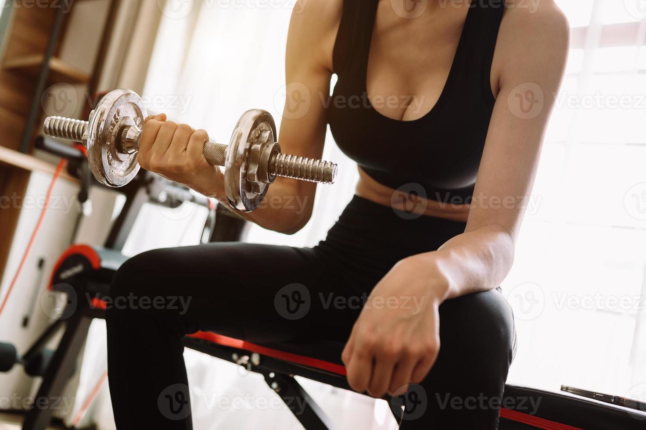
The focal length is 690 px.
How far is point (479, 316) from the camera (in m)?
0.695
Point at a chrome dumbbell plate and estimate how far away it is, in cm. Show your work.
Location: (239, 159)
Opposite edges: (238, 209), (255, 109)
Size in the image = √((255 - 238)² + (209 - 109)²) = 101 px
True size ≈ 11.5 cm
Depth = focal length × true size / size in the image = 690 × 11.5 / 101 = 78.6 cm
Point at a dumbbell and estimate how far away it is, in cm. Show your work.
Location: (238, 156)
Opposite edges: (46, 125), (336, 174)
Size in the image = √((336 - 46)² + (174 - 125)²) = 294 px
True size ≈ 34.9 cm
Depth = focal length × true size / size in the image = 690 × 34.9 / 294 = 81.9 cm
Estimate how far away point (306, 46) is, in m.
1.040
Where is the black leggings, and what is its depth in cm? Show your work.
Location: (313, 316)
Opposite edges: (106, 316), (510, 316)
Size in the image = 510 - 106 = 404 px
True size ≈ 47.7 cm
Depth = focal length × true size / size in the image = 690 × 47.7 / 404 = 81.5 cm
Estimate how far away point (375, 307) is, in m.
0.623
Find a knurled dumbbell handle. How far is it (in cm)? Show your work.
Location: (212, 152)
Opposite edges: (44, 127), (336, 173)
Size in the image = √((336 - 44)² + (173 - 127)²) = 296 px
True size ≈ 34.1 cm
Depth = focal length × true size / size in the image = 690 × 34.1 / 296 = 79.5 cm
